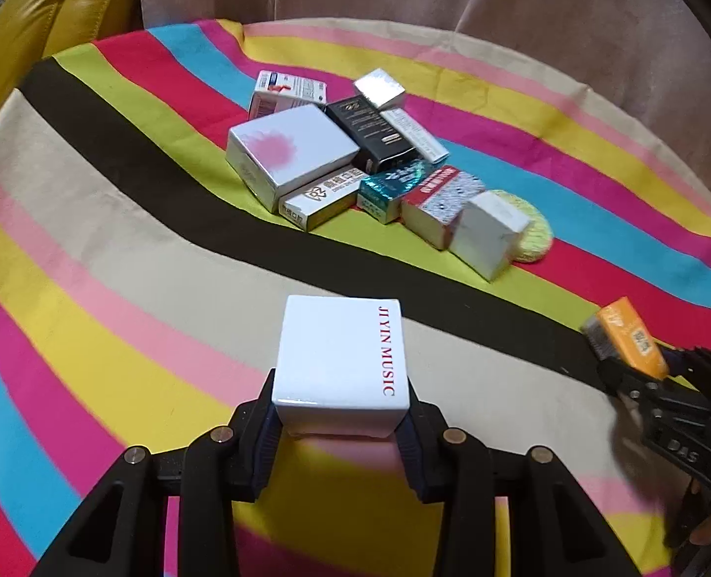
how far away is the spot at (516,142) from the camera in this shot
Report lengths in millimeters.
The distance between the lens and the spot at (516,142) is 256mm.
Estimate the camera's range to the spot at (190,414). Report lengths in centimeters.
In this image, the depth of the spot at (190,414) is roughly 11.2cm.
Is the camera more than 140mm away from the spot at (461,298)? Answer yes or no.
yes
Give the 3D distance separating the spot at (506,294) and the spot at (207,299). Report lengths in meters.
Measured point to point, the spot at (506,294) and the spot at (207,299) are 0.186m apart.
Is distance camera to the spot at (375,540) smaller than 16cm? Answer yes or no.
yes
